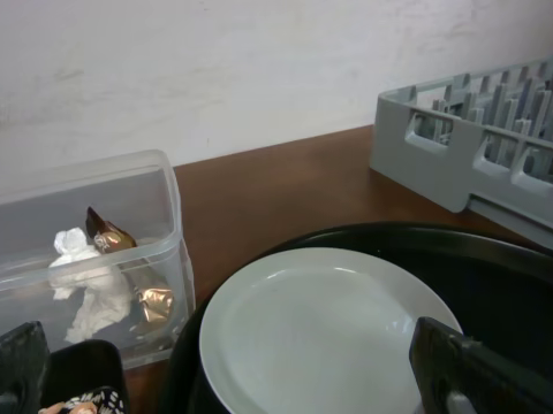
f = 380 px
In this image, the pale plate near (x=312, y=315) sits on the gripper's right.
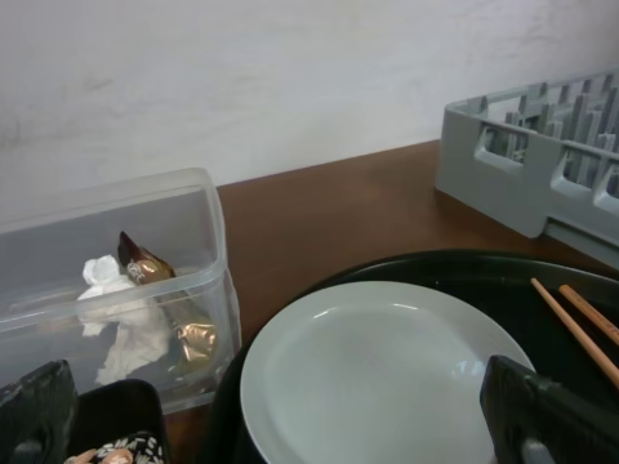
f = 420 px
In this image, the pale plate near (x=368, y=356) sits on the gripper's right.
